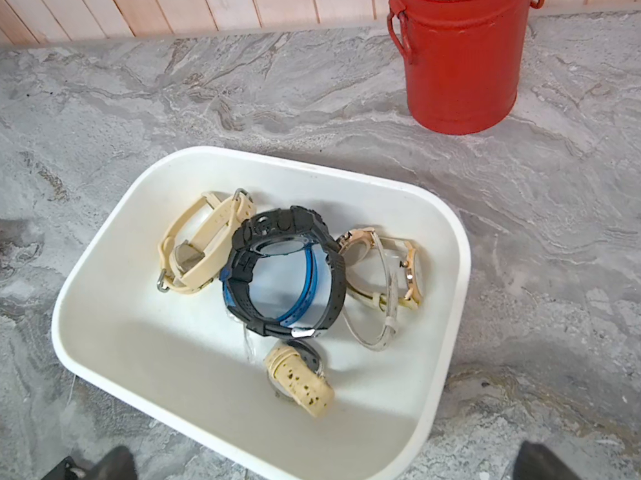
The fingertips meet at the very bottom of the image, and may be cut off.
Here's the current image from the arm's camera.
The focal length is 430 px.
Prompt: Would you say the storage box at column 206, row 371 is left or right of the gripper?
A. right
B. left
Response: B. left

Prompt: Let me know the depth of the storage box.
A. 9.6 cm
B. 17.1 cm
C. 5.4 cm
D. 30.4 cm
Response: D. 30.4 cm

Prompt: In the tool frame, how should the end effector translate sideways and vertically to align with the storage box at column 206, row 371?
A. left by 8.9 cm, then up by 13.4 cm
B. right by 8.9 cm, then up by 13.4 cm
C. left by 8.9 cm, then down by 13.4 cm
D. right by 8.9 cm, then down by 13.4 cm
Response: C. left by 8.9 cm, then down by 13.4 cm

